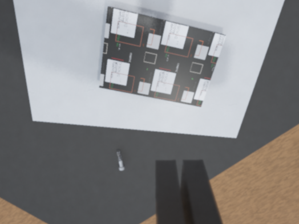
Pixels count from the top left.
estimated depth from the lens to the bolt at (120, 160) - 42.3 cm
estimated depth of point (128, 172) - 44.8 cm
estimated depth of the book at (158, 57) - 32.2 cm
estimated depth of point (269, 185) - 172.6 cm
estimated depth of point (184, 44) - 31.4 cm
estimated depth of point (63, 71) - 34.8 cm
